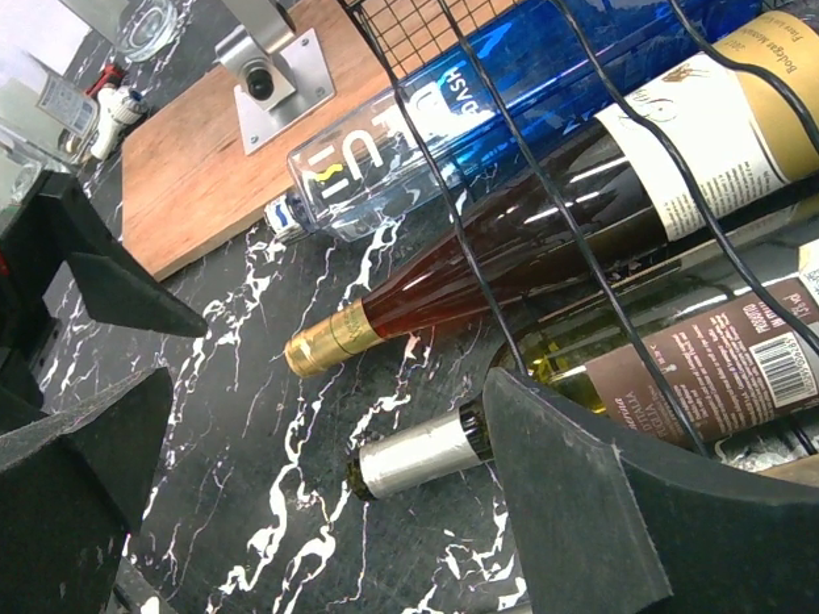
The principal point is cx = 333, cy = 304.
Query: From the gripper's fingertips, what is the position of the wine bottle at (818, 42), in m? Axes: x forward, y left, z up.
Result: 0.078, -0.197, 0.124
